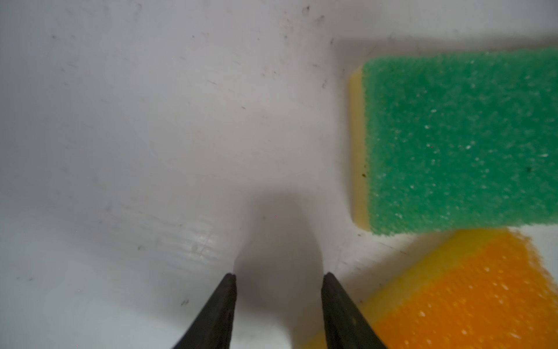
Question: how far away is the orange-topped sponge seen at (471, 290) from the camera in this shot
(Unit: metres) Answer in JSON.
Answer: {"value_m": 0.082}

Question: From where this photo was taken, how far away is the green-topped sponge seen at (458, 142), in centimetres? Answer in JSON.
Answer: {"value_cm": 7.8}

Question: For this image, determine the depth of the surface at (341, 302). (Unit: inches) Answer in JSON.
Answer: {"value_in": 2.9}

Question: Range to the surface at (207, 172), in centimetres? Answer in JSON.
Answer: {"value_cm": 9.5}

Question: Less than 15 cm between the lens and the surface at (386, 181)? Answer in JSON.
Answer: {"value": true}

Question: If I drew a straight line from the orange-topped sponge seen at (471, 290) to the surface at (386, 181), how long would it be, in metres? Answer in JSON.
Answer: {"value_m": 0.057}

